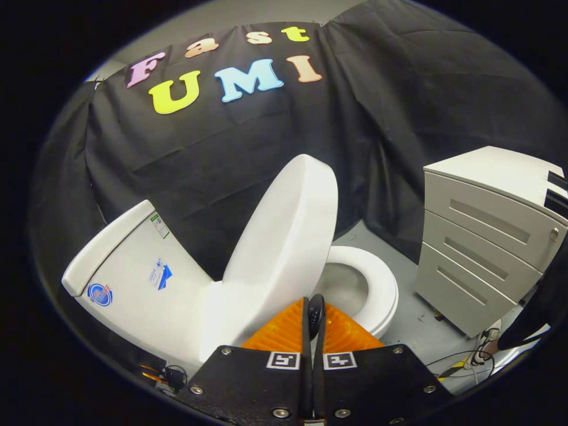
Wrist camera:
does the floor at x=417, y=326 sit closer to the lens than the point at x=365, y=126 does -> Yes.
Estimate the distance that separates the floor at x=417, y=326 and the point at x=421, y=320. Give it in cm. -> 3.3
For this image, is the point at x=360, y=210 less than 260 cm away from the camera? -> Yes.
